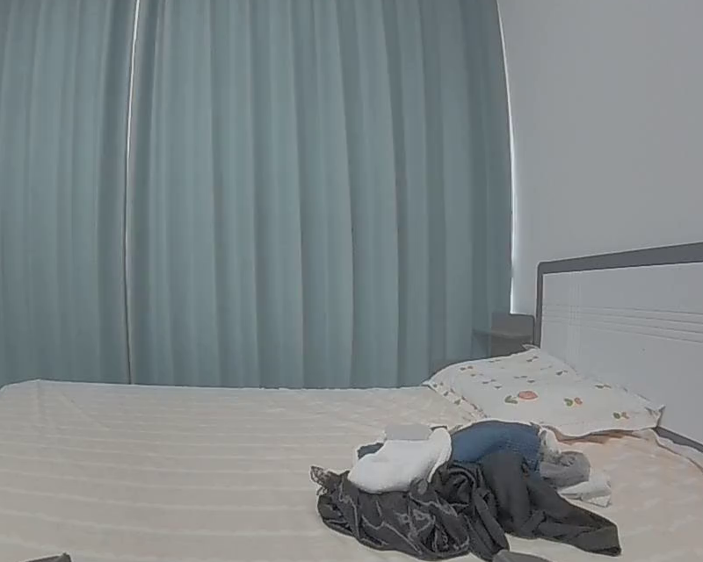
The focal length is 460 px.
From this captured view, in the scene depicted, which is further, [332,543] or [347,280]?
[347,280]

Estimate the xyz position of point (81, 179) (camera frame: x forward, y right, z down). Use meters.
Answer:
(1.872, -1.226, -0.503)

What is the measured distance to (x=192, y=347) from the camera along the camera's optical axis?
1904 millimetres

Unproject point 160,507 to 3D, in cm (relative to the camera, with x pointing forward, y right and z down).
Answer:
(61.4, -29.4, 35.4)

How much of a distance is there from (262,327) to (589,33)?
64.74 inches

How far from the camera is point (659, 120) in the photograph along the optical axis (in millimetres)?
1054

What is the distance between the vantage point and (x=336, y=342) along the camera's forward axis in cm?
195.5

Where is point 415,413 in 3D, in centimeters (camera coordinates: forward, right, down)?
(125.6, 18.6, 36.8)

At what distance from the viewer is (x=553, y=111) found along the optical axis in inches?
64.14

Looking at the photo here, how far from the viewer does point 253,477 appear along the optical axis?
769 mm

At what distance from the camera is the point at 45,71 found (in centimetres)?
186.7

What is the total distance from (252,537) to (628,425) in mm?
920

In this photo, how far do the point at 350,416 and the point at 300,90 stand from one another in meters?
1.45

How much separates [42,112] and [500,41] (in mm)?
2204

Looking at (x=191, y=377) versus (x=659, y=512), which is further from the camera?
(x=191, y=377)

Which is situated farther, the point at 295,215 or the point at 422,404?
the point at 295,215

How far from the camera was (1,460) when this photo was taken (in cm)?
71.0

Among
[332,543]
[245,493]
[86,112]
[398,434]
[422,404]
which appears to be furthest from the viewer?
[86,112]

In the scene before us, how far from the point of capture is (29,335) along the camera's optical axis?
1835 mm

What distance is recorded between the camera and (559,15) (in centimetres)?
150.6

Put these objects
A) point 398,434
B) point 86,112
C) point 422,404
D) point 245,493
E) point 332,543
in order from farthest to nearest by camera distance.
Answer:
point 86,112, point 422,404, point 398,434, point 245,493, point 332,543

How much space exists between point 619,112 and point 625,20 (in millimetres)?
267

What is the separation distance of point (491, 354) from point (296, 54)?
1584 millimetres
